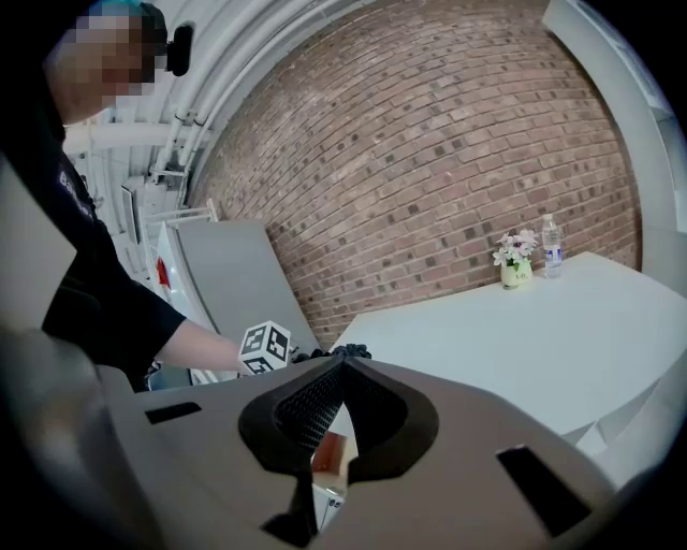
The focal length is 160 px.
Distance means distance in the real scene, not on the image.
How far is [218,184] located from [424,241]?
1704mm

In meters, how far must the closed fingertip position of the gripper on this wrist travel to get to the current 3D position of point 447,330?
0.510

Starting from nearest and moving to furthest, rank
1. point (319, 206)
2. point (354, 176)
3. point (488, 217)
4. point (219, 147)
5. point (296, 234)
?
point (488, 217) < point (354, 176) < point (319, 206) < point (296, 234) < point (219, 147)

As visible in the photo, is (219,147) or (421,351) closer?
(421,351)

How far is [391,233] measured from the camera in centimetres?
69.6

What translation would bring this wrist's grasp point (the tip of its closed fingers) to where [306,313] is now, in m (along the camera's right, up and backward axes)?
(-0.250, -0.212, -0.975)

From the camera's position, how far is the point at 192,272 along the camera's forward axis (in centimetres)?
52.7

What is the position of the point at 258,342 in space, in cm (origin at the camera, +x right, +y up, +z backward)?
(-14.2, -11.2, -24.0)

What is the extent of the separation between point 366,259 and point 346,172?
1.404 feet

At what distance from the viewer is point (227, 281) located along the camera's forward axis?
65.6 centimetres

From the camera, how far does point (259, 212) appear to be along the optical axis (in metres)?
1.008

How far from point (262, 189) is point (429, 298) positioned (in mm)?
1174

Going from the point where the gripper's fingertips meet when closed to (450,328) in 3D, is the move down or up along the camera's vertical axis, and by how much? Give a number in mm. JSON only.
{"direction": "down", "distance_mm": 123}

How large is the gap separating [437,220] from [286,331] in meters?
0.666

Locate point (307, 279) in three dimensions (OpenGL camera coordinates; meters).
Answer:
(-0.225, -0.034, -0.985)

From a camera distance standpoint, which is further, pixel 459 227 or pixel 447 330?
pixel 459 227

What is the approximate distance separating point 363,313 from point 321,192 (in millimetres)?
676

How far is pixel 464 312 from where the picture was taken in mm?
499

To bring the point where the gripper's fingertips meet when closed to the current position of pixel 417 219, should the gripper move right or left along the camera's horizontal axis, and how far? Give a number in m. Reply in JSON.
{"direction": "right", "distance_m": 0.312}

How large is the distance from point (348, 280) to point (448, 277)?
48.5 centimetres

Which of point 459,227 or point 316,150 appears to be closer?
point 459,227

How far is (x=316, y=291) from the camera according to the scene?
38.73 inches

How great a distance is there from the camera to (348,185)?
0.709 meters

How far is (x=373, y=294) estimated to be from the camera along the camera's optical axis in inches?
32.43

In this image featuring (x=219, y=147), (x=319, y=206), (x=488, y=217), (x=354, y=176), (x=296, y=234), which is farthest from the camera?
(x=219, y=147)

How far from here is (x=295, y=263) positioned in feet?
3.247

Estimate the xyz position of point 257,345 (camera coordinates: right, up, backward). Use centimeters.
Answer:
(-14.2, -11.6, -23.6)
